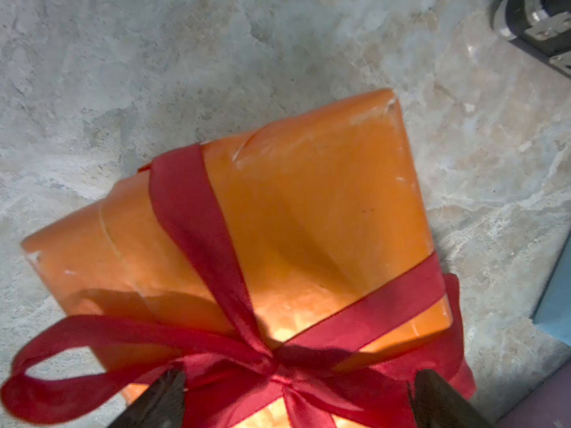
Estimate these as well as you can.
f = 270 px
Measured from the camera, the red satin bow @ (252, 357) is 9.5 centimetres away.
The orange paper-wrapped box @ (317, 214) and the red satin bow @ (252, 357) are 5.3 centimetres apart.
The distance from the camera to the orange paper-wrapped box @ (317, 214) is 9.7 centimetres.
Point (510, 42) and point (328, 370) are 21.3 centimetres apart.
Of the pair point (98, 215) and point (360, 4), the one farther out is point (360, 4).
Straight-line distance, point (360, 4) to point (309, 209): 13.5 centimetres.
Looking at point (485, 80) and point (309, 209), what sits nearer the lens is point (309, 209).
